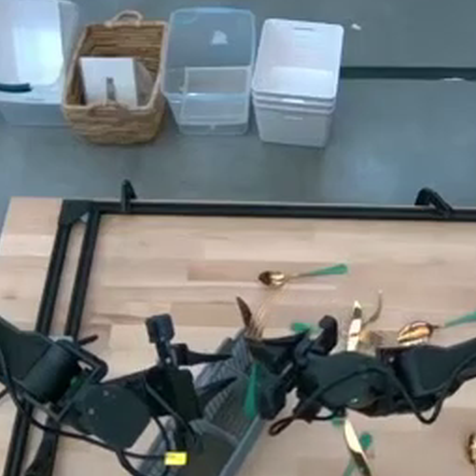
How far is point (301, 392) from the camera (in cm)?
80.4
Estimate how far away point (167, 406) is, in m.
0.688
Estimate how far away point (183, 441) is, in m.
0.739
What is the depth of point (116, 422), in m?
0.623
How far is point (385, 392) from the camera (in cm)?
72.2
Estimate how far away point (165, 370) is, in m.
0.678
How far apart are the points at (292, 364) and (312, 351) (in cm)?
3.3
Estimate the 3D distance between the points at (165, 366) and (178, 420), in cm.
10.8
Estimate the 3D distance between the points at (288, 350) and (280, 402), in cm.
9.0
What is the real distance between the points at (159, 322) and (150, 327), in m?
0.025
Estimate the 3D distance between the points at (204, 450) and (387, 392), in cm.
23.9
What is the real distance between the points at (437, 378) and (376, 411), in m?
0.092
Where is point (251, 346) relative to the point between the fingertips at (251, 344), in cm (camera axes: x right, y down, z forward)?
0.1, 0.2, -1.1
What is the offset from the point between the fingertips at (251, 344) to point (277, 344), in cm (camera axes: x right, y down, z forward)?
3.8, -0.1, -2.4
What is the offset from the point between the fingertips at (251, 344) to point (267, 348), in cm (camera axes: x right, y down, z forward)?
2.6, 0.3, -3.8
